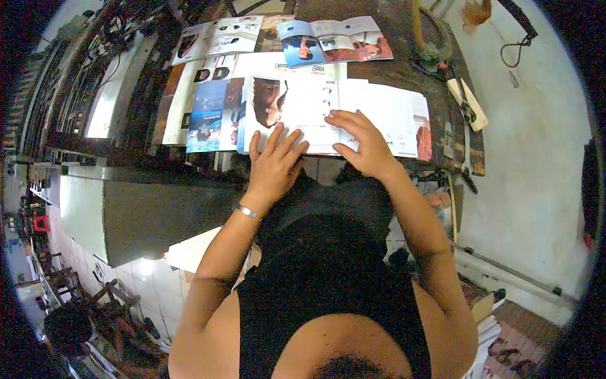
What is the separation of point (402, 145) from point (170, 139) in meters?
0.592

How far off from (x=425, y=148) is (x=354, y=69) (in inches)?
10.68

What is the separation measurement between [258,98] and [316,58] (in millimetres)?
189

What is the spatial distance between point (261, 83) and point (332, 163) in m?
0.242

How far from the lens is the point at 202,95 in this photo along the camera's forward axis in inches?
16.84

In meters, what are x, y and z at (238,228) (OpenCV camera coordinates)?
(-0.115, 0.074, 0.362)

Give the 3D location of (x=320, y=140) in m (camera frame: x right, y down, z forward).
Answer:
(0.048, -0.106, 0.413)

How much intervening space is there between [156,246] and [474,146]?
38.13 inches

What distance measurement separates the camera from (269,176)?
0.380 metres

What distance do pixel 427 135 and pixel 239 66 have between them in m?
0.522

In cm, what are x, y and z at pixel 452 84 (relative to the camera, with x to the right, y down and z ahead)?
(47.2, -32.3, 38.7)

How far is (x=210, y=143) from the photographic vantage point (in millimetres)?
424

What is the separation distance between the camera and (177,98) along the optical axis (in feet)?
1.398

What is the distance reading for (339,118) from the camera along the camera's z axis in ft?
1.157

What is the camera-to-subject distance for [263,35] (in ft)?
1.386

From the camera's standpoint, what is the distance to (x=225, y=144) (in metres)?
0.421

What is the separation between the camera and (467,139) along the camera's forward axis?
0.398 m

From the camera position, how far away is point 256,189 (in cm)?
38.6
